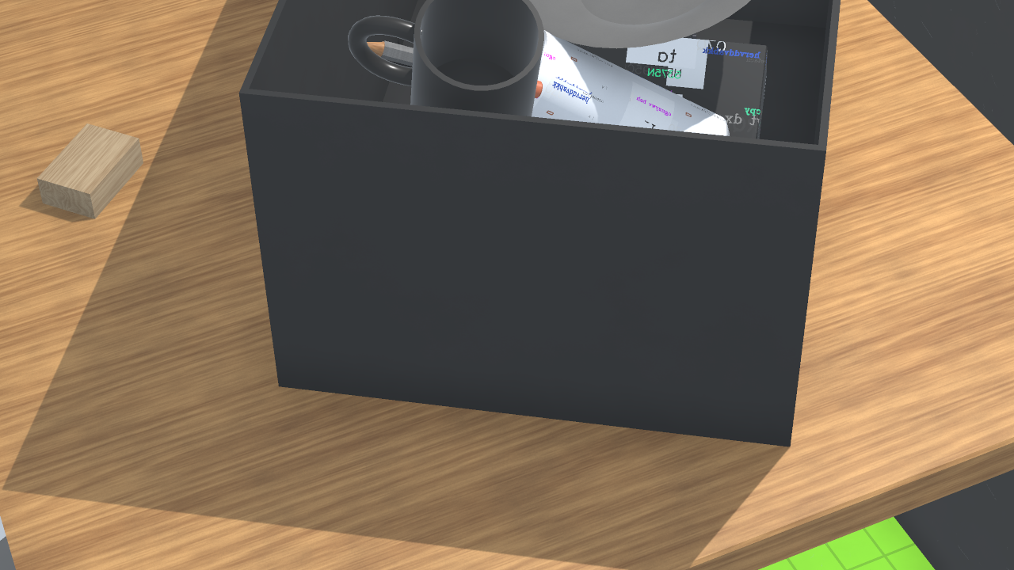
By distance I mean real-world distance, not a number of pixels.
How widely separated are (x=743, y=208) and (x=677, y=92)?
23.4 centimetres

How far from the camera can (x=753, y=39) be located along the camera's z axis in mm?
1431

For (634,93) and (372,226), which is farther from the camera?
(634,93)

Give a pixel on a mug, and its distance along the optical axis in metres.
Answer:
(462, 54), 1.134 metres

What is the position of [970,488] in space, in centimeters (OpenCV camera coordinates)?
(41.2, 18.2, 181.7)

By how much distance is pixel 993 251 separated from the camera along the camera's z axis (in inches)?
50.21

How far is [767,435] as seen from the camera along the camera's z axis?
1157 millimetres

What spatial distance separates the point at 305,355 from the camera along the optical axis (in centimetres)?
117.8

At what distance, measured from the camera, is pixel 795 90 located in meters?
1.39

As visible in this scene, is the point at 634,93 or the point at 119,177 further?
the point at 119,177

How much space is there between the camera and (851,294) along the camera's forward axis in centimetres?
124.9

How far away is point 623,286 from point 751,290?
0.226ft

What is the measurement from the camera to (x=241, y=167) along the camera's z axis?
4.411 ft

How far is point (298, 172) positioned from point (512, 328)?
15.1 centimetres

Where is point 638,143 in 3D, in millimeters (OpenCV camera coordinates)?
(66, -71, 1026)

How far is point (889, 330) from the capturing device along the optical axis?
1.23 m

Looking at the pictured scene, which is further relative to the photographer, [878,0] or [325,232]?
[878,0]

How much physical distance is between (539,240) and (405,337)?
4.55 inches
